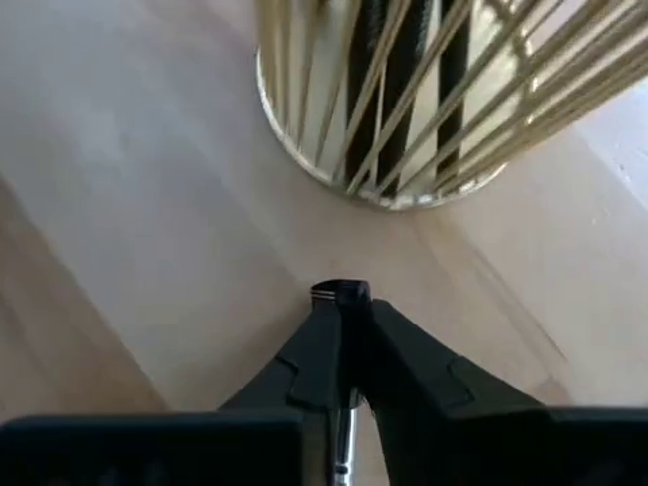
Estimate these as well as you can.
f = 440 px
Find the depth of point x=35, y=172. Give it in inches. Tell me briefly.
Roughly 3.5 in from the viewpoint.
Tell me how far it is between point x=35, y=172 and point x=527, y=405. Give it in inches. Tell me briefly.
approx 4.0 in
How far away does point x=380, y=186 sit from the point where this was shot (inches)? Tell me briefly.
Around 3.8 in.
In the actual world, point x=99, y=58 is how far from point x=380, y=186 (inches)? Tell me briefly.
2.6 in or so.
camera to point x=400, y=448 distance pls
Give it in inches. Tell me briefly.
Maybe 3.0 in.
